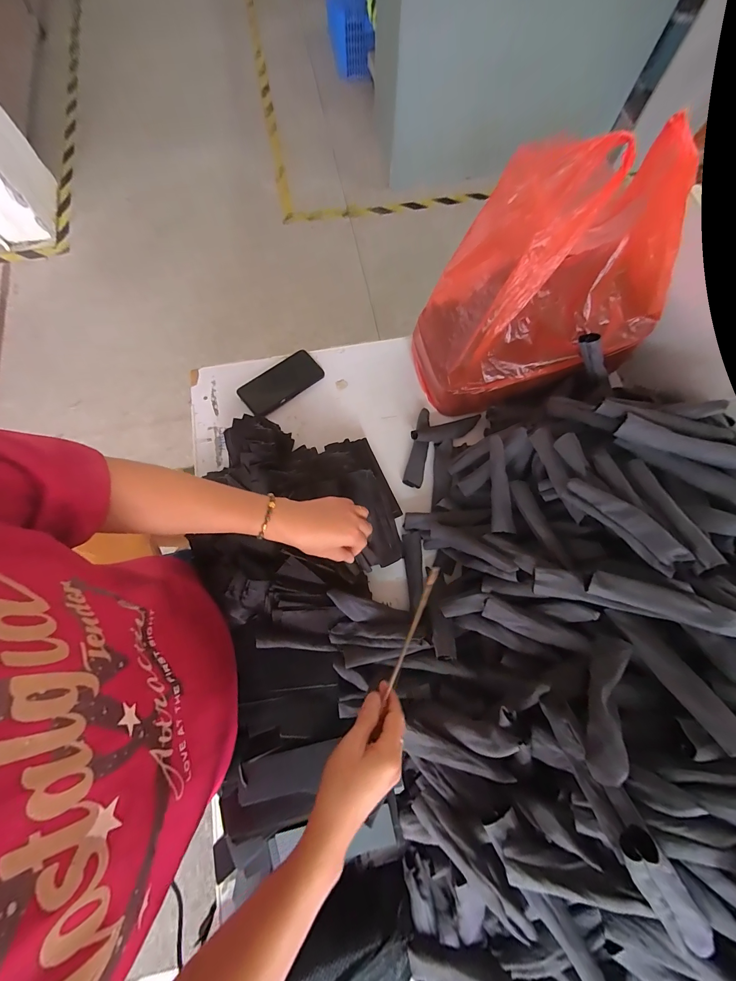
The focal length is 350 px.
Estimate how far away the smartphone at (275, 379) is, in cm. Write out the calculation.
Opposite edges: (246, 406), (316, 361)
Physical size across the view ≈ 16.7 cm
Size in pixels = √((316 − 246)² + (406 − 361)²) = 83 px
Depth = focal length × physical size ÷ size in pixels = 350 × 16.7 ÷ 83 = 70.4 cm
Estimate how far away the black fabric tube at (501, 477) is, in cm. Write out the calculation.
Opposite edges: (491, 435), (504, 533)
Physical size across the view ≈ 15.3 cm
Size in pixels = √((504 − 491)² + (533 − 435)²) = 99 px
Depth = focal length × physical size ÷ size in pixels = 350 × 15.3 ÷ 99 = 54.1 cm
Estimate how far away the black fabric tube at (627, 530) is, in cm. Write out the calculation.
Opposite edges: (573, 478), (677, 562)
Physical size across the view ≈ 16.2 cm
Size in pixels = √((677 − 573)² + (562 − 478)²) = 134 px
Depth = focal length × physical size ÷ size in pixels = 350 × 16.2 ÷ 134 = 42.3 cm
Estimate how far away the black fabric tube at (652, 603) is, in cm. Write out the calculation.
Opposite edges: (590, 583), (735, 622)
Physical size across the view ≈ 16.2 cm
Size in pixels = √((735 − 590)² + (622 − 583)²) = 150 px
Depth = focal length × physical size ÷ size in pixels = 350 × 16.2 ÷ 150 = 37.8 cm
